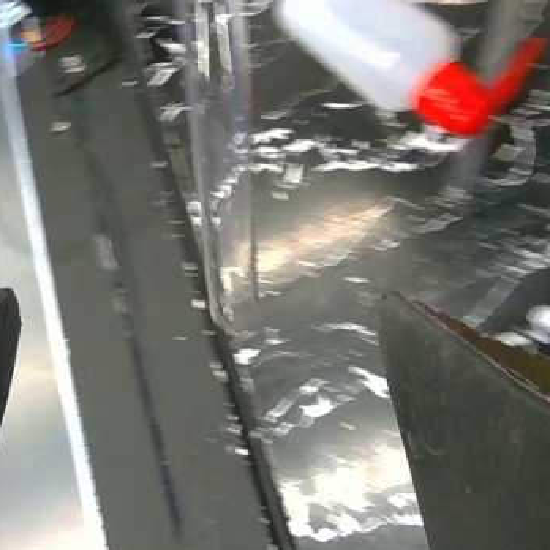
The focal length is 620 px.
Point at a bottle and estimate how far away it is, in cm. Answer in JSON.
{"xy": [384, 45], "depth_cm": 35.2}
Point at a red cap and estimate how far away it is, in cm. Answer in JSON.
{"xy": [455, 103], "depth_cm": 33.6}
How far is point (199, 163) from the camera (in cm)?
45.3
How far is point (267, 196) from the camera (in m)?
0.42
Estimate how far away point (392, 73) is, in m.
0.35
